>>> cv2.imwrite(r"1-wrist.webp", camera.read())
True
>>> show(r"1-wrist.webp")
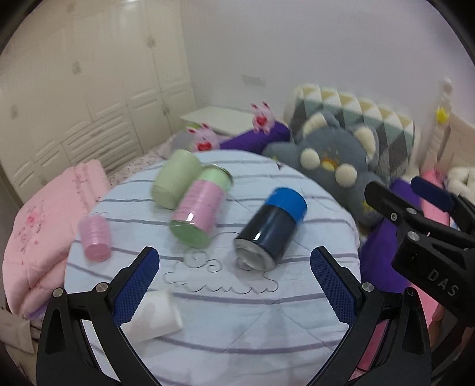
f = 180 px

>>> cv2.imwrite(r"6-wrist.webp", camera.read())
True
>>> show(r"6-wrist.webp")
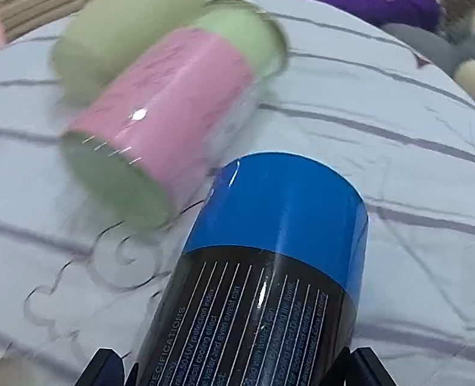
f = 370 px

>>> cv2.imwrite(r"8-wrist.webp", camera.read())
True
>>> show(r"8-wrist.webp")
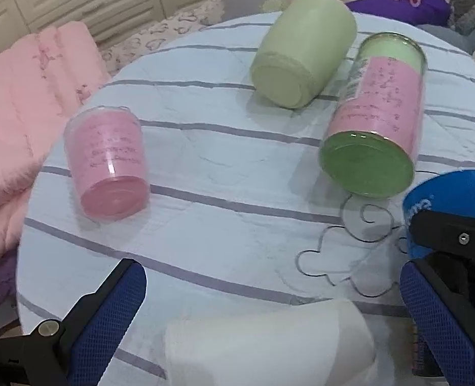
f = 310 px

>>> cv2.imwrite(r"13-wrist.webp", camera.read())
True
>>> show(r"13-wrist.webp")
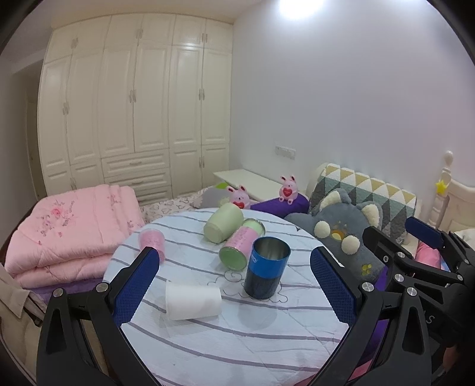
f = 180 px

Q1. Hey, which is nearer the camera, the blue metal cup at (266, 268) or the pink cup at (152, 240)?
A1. The blue metal cup.

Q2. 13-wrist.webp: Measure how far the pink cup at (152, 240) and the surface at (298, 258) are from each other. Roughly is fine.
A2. 35 centimetres.

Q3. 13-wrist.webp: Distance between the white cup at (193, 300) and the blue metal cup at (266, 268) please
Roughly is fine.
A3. 12 centimetres.

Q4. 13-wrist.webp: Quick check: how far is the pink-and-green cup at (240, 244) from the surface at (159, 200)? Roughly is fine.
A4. 189 centimetres.

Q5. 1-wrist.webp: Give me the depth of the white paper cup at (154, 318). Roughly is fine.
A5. 15 centimetres.

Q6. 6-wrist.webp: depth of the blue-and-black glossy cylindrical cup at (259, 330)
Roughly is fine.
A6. 9 centimetres.

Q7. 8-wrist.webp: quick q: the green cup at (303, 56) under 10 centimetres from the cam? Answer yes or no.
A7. No.

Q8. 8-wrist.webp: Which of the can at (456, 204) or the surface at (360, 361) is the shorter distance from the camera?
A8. The surface at (360, 361).

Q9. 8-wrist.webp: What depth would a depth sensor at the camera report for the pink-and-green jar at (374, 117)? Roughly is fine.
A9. 17 centimetres.

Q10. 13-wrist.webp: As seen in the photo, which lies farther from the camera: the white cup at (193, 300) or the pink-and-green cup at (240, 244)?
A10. The pink-and-green cup.

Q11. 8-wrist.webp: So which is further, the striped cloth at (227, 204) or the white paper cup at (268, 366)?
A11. The striped cloth.

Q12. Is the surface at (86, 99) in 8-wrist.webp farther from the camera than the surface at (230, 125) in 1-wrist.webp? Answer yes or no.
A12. No.

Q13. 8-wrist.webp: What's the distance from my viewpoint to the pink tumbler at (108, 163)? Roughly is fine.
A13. 21 centimetres.

